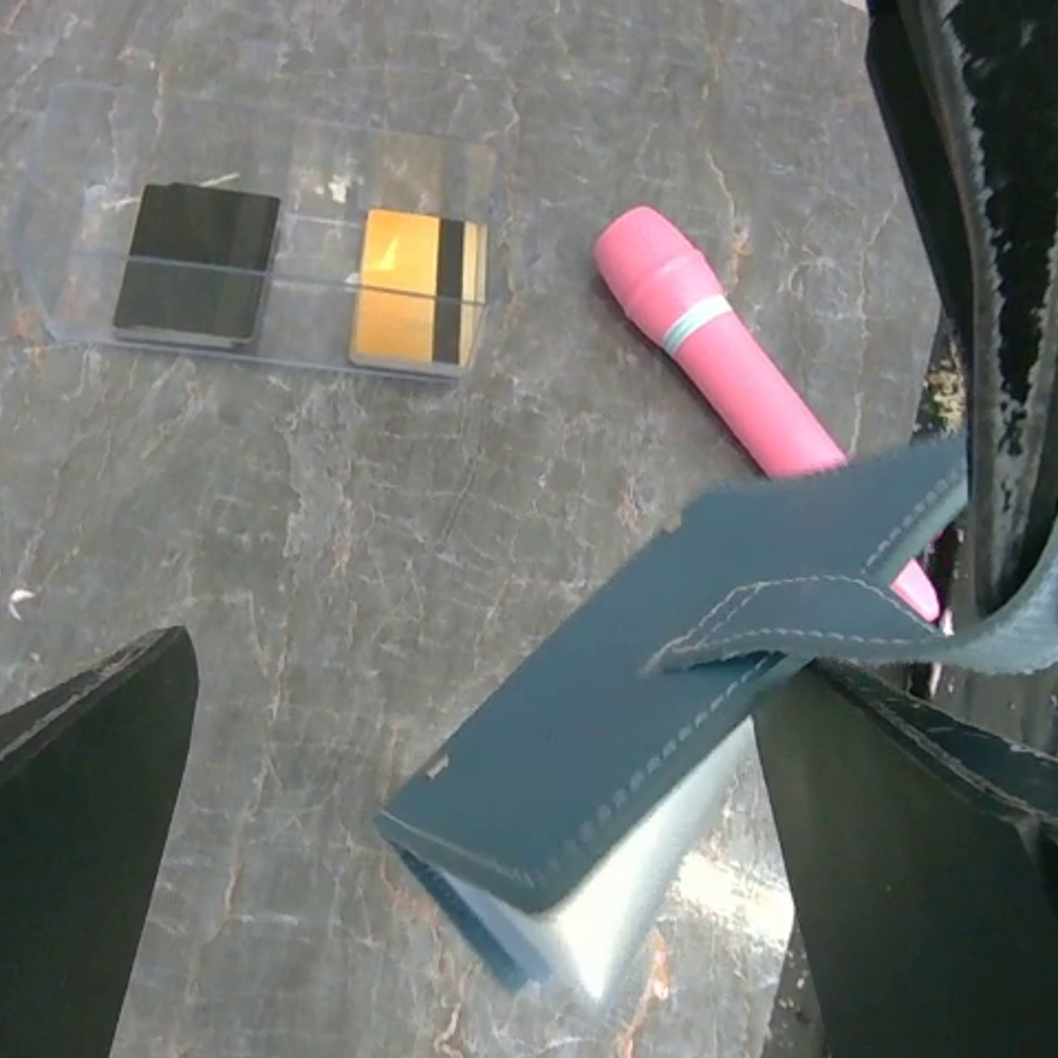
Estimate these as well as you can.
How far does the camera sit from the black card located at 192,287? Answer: 43.5 centimetres
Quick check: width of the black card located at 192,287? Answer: 6.3 centimetres
